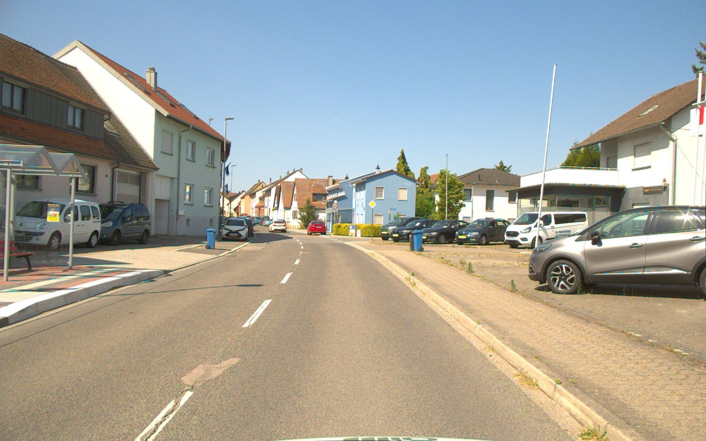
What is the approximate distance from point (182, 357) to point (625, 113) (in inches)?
1613

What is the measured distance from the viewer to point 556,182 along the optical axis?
35.6 meters

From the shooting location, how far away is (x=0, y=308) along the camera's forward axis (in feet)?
30.1

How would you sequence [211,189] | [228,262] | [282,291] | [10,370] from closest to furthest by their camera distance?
[10,370], [282,291], [228,262], [211,189]

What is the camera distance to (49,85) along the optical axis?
25934mm

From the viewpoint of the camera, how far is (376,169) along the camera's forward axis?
7125 cm

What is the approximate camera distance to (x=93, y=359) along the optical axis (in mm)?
6492

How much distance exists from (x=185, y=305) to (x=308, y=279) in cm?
499

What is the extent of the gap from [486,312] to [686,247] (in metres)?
3.84

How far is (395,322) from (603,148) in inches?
1469

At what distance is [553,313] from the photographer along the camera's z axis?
29.4 ft

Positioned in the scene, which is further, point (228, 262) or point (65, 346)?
point (228, 262)

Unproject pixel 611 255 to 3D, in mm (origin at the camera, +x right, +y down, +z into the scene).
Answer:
(4611, 673, 10819)

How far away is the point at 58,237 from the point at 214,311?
13481 millimetres

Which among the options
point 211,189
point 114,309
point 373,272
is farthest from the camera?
point 211,189

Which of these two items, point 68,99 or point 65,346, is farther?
point 68,99

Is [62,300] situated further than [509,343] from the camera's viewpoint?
Yes

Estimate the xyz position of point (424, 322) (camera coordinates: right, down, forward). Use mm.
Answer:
(975, 1507, 8885)

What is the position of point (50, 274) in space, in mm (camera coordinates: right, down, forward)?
(-7324, 1303, 14123)

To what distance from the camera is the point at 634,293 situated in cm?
1080

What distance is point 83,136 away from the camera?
92.0 ft

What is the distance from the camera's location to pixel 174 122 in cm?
3757

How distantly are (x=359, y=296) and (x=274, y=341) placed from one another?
4465 millimetres
